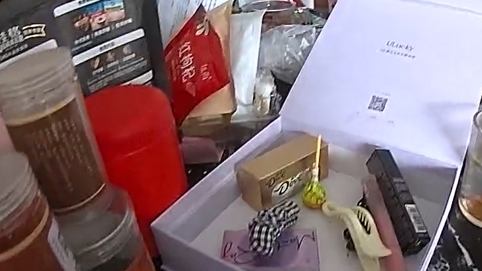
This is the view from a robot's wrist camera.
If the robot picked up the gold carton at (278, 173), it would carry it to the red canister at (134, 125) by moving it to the left in the frame.
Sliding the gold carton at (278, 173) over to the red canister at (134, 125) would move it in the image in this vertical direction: up.
